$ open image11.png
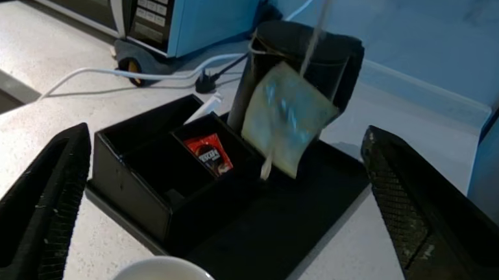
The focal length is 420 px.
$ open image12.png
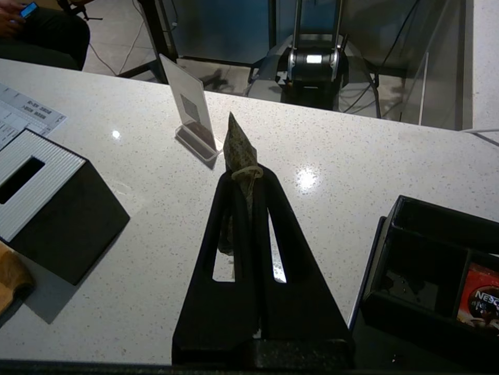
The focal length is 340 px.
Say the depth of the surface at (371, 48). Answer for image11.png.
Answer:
92 cm.
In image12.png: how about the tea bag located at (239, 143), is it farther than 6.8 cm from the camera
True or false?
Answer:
true
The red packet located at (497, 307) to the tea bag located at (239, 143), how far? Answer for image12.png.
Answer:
Estimated: 38 cm.
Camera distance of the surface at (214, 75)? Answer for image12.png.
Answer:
It's roughly 201 cm from the lens.
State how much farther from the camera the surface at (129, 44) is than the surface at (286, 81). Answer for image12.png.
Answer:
Approximately 78 cm.
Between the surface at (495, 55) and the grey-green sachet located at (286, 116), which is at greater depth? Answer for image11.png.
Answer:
That's the surface at (495, 55).
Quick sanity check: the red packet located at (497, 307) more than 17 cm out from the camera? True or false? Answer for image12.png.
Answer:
true
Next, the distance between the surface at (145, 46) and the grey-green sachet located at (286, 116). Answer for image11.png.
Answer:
It's about 36 cm.
